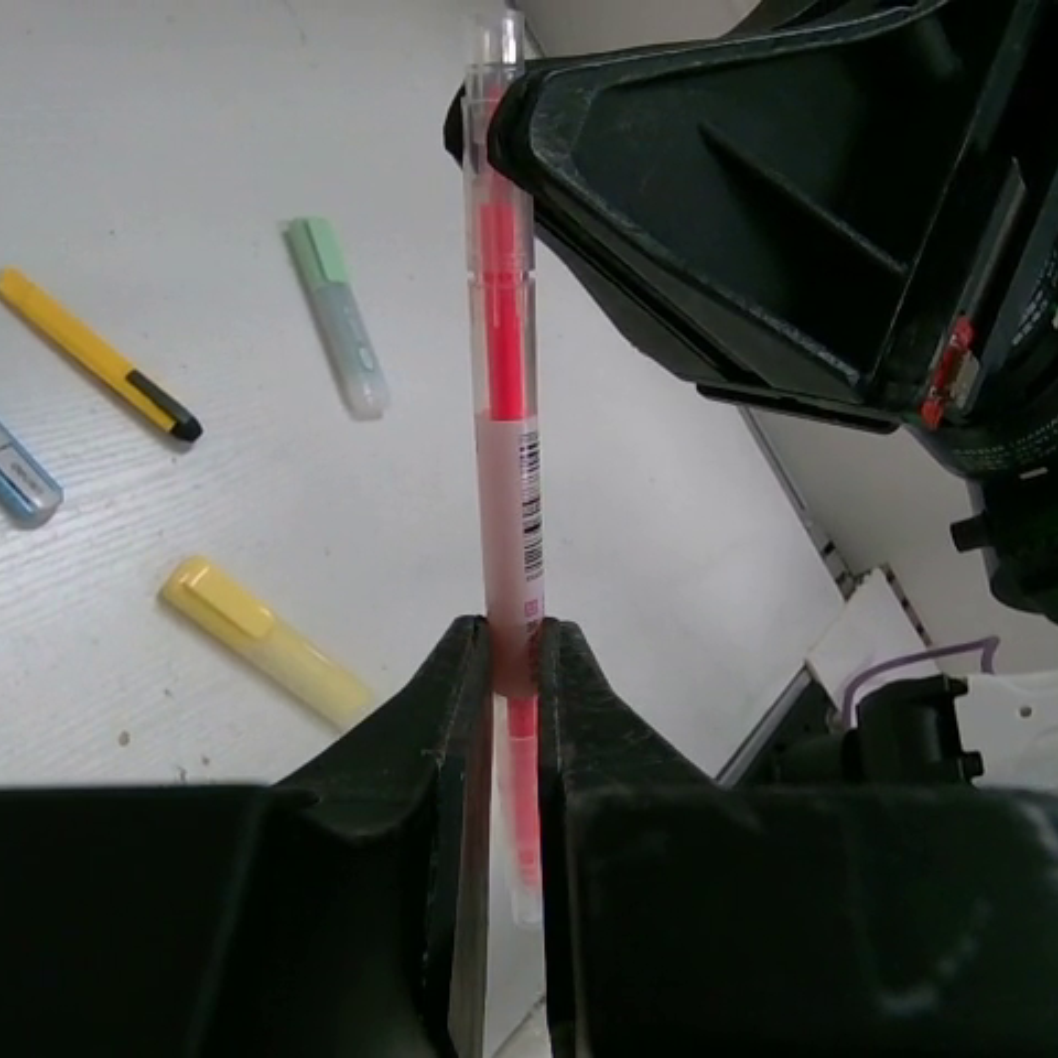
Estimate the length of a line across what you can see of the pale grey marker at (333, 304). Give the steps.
Physical size ≈ 12.1 cm
Edge pixels: (303, 218), (373, 420)
Size in pixels = √((373 - 303)² + (420 - 218)²) = 214 px
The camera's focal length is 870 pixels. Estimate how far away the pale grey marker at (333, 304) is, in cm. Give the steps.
Distance = focal length × physical size / size in pixels = 870 × 12.1 / 214 = 49.2 cm
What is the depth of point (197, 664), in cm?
36.3
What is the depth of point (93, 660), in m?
0.336
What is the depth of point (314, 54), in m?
0.552
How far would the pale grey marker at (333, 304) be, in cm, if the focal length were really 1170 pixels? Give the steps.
Distance = focal length × physical size / size in pixels = 1170 × 12.1 / 214 = 66.2 cm
